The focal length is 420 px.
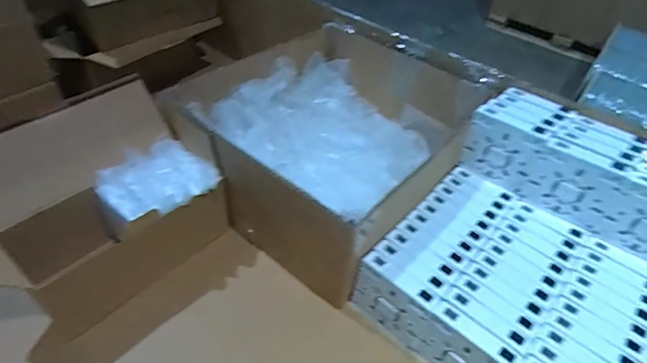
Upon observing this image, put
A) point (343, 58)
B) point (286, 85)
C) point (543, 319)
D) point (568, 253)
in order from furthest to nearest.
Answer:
1. point (343, 58)
2. point (286, 85)
3. point (568, 253)
4. point (543, 319)

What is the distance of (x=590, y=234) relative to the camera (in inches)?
19.65

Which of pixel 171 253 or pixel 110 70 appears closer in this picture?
pixel 171 253

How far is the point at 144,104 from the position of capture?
20.11 inches

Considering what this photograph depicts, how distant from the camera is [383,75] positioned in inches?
27.90

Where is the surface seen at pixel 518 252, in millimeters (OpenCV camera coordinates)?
(218, 79, 474)

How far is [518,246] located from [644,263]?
13.8 centimetres

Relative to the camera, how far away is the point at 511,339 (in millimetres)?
398

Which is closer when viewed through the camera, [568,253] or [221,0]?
[568,253]

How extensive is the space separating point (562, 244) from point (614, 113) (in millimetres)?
1763

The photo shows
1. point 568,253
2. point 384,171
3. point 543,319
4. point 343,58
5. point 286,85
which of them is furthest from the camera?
point 343,58

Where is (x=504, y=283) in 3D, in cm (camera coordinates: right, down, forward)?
(18.9, 10.7, 44.2)

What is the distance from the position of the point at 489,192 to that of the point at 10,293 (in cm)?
55.6

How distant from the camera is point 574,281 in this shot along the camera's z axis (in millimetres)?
451

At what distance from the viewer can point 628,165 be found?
0.452 metres

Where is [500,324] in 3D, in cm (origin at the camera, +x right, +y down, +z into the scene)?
(16.9, 13.7, 40.7)

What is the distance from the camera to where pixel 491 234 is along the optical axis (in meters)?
0.487

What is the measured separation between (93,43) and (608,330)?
0.821m

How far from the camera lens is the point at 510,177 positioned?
1.747 ft

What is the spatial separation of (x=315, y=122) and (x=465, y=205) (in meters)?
0.242

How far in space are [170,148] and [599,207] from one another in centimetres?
49.8

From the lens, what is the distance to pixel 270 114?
595 mm

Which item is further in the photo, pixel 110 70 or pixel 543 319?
pixel 110 70
